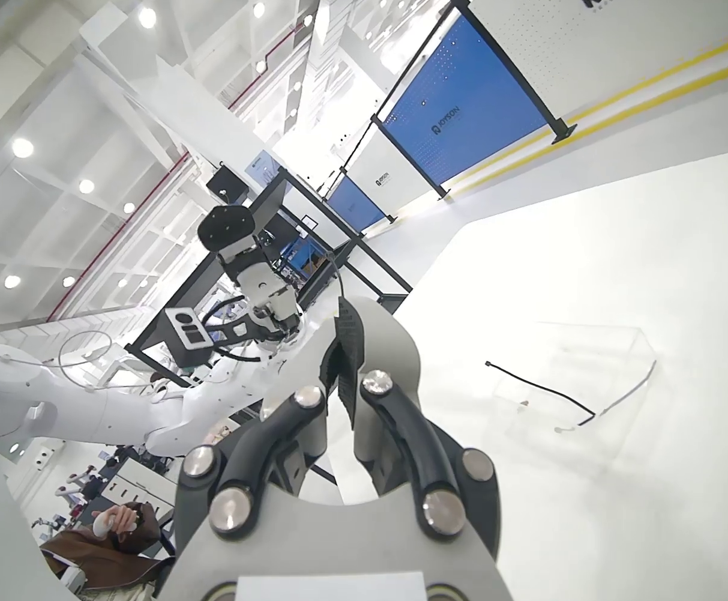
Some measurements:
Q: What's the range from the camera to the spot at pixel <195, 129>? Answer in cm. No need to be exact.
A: 288 centimetres
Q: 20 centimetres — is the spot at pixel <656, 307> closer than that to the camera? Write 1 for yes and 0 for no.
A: 0
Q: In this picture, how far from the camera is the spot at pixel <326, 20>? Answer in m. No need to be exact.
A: 3.94 metres
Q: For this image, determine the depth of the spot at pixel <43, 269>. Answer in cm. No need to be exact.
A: 322 centimetres
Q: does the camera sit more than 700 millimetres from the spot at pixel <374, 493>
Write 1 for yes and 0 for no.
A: 0
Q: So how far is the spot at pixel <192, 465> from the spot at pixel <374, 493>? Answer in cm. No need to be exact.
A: 35 centimetres
